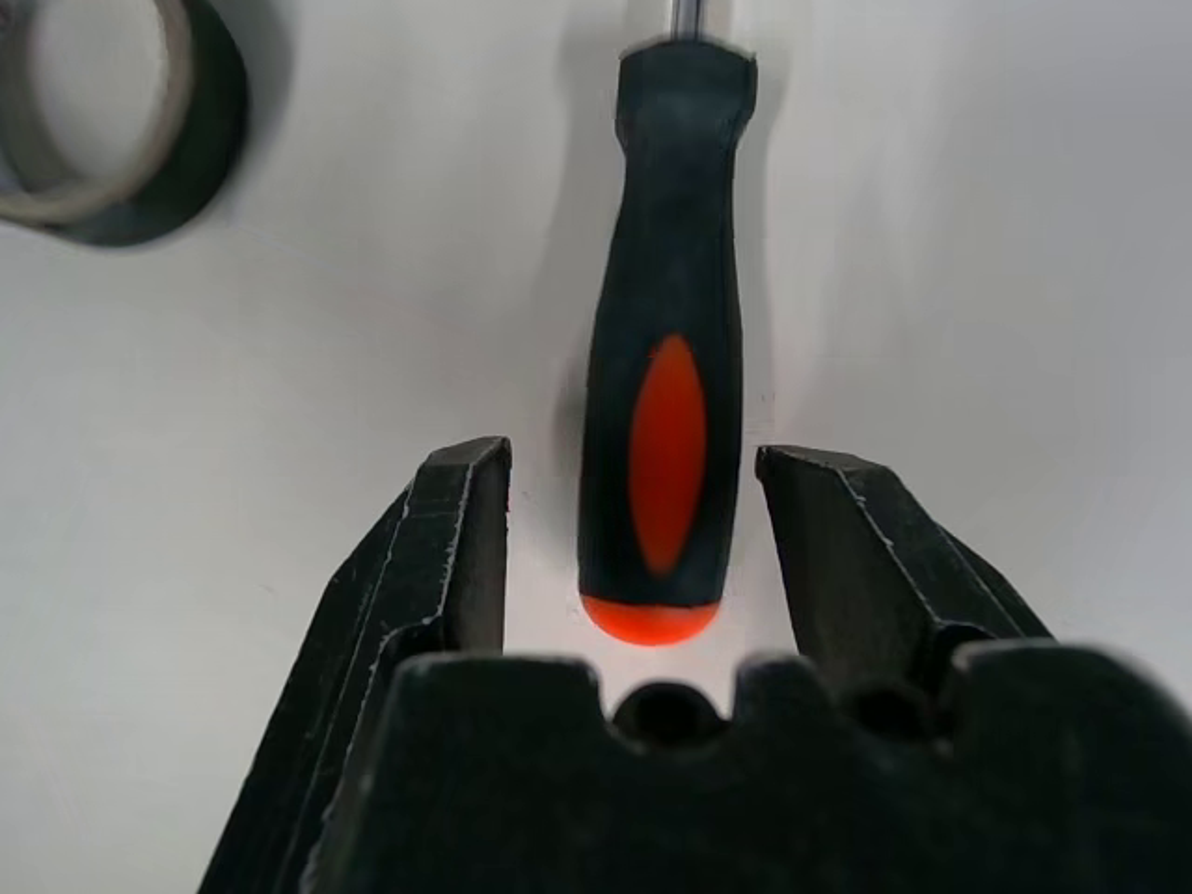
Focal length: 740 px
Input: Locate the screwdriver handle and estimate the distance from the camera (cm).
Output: (654, 438), 10.9 centimeters
